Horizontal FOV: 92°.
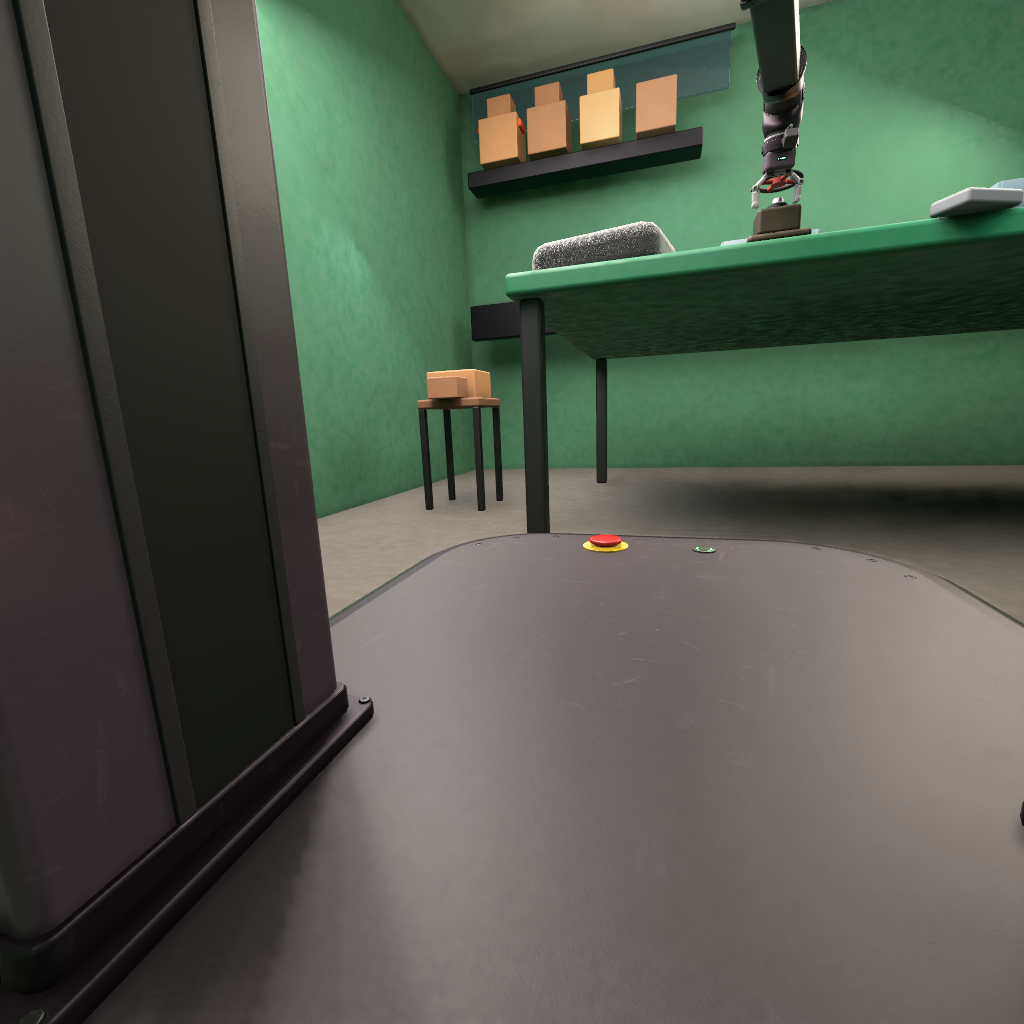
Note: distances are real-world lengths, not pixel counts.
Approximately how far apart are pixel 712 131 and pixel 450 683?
13.186ft

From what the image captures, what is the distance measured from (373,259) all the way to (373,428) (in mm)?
875

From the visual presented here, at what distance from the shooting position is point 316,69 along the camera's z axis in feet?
6.873

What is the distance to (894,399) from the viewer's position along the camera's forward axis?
309.9 centimetres

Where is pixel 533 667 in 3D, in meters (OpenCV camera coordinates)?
(0.012, 0.088, 0.275)

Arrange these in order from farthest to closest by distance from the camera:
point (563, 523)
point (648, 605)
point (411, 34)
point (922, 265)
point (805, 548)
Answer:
point (411, 34) → point (563, 523) → point (922, 265) → point (805, 548) → point (648, 605)

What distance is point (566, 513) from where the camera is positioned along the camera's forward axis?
6.767 ft

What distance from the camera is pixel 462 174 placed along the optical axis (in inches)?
141.81

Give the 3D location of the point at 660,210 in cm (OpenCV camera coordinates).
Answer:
(100.0, -203.0, 327.4)

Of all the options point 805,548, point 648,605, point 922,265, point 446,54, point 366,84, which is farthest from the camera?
point 446,54

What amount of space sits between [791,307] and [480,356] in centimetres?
260.5

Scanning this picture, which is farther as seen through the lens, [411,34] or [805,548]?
[411,34]

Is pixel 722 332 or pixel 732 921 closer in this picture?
pixel 732 921

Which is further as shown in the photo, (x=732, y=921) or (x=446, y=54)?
(x=446, y=54)

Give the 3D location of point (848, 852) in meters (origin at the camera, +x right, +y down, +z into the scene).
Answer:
(0.107, 0.108, 0.154)

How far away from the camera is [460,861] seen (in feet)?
0.514

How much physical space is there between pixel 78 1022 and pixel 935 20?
457.3cm

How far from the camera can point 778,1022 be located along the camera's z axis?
112 millimetres

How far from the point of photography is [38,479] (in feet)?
0.381

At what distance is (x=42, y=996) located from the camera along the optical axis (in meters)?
0.117

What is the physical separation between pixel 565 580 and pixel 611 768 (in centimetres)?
22.8

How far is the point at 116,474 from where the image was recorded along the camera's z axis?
0.131 m

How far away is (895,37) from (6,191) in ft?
14.387
